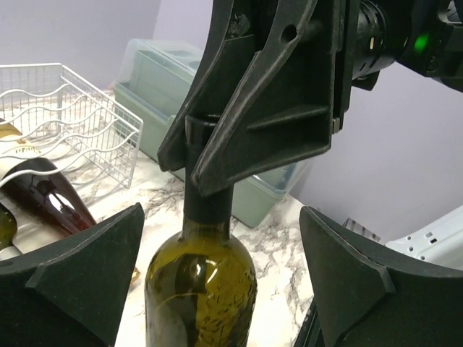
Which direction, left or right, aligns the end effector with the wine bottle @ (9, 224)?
Left
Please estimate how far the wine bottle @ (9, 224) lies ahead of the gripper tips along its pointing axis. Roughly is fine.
90 millimeters
